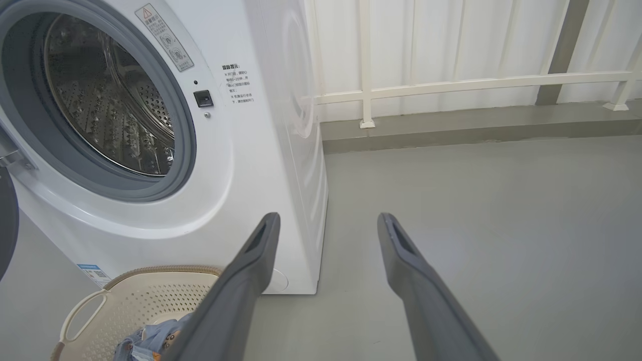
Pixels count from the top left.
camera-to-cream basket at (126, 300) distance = 0.510 m.
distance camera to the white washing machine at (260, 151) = 0.343 m.
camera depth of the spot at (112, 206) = 0.463 m.
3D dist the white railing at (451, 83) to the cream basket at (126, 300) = 1.269 m.
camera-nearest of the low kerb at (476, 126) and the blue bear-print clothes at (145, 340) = The blue bear-print clothes.
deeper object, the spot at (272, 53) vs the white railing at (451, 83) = The white railing at (451, 83).
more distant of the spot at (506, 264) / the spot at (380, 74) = The spot at (380, 74).
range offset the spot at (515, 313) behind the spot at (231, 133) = 0.121 m.
